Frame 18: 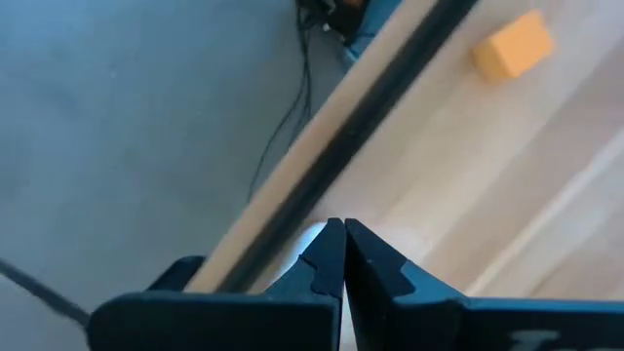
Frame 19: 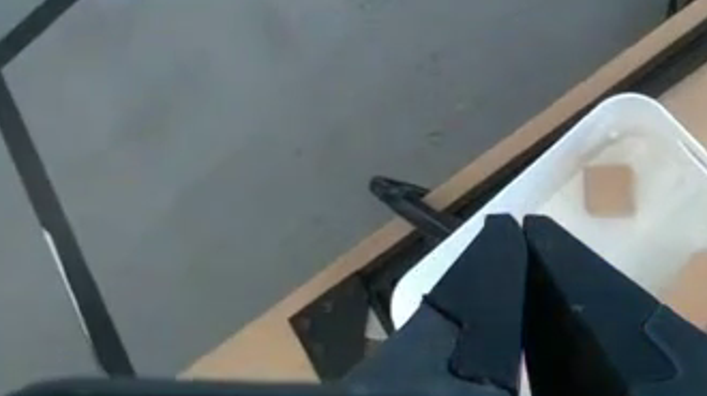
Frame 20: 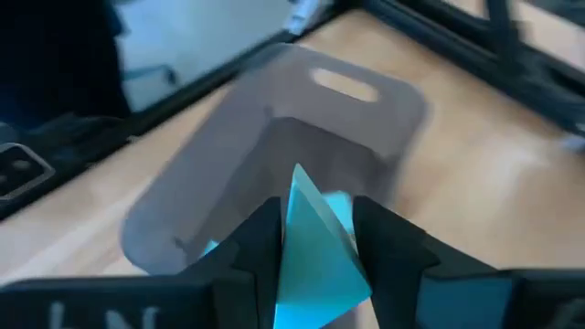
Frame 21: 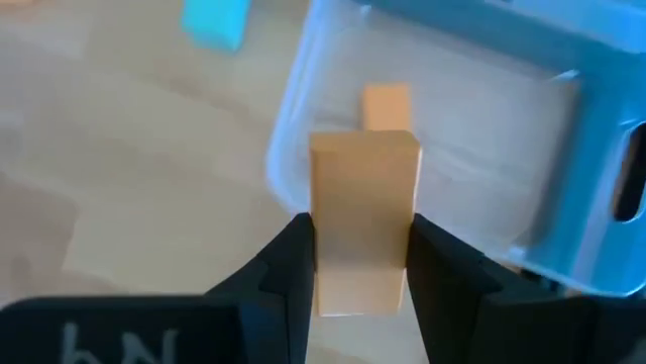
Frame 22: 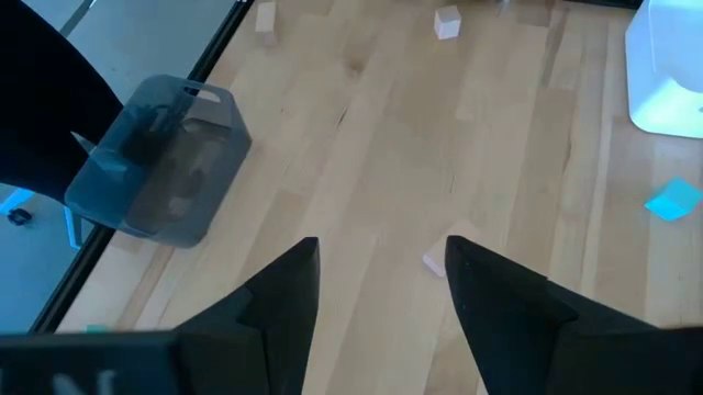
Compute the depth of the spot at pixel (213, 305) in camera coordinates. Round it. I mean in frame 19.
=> 157 cm
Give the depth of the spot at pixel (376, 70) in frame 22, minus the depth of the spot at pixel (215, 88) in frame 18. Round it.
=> -53 cm
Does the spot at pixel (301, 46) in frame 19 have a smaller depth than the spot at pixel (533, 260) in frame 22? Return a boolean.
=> False
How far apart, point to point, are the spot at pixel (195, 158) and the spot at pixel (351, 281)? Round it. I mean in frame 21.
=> 17 cm
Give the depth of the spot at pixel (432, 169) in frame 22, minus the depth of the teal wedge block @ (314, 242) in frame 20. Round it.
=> 36 cm
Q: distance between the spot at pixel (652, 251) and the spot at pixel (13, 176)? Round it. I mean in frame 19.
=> 176 cm
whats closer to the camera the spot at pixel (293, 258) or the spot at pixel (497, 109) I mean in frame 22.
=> The spot at pixel (293, 258)
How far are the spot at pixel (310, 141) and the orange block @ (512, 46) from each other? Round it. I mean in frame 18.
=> 14 cm
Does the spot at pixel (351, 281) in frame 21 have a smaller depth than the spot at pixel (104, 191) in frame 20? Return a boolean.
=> True
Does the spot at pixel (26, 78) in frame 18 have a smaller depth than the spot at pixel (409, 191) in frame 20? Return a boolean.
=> False
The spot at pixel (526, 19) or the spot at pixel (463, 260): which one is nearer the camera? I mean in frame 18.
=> The spot at pixel (526, 19)
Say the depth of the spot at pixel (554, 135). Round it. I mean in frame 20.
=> 30 cm
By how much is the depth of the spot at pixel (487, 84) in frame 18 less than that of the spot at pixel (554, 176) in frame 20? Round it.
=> 5 cm
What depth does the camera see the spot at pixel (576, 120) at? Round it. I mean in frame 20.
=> 29 cm
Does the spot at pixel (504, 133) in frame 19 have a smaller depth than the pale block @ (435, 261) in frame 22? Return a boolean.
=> False
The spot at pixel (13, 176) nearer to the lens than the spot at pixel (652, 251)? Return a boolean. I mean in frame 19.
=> False
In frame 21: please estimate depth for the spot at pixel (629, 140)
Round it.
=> 23 cm
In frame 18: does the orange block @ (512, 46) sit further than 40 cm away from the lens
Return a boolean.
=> False
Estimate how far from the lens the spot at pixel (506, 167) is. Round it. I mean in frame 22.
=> 44 cm
